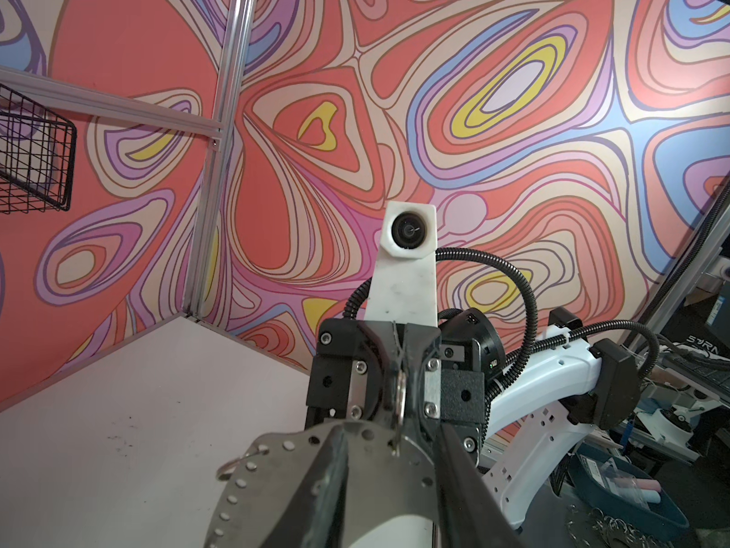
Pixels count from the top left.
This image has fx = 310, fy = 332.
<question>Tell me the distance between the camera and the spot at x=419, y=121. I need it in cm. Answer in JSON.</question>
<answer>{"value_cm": 61.8}</answer>
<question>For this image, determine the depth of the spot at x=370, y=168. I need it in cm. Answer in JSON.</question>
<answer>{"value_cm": 67.0}</answer>
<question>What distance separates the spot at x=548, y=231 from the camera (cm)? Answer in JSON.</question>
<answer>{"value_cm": 61.0}</answer>
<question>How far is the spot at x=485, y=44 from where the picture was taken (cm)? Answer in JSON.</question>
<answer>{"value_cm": 55.1}</answer>
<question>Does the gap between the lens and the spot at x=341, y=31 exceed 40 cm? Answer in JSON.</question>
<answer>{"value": true}</answer>
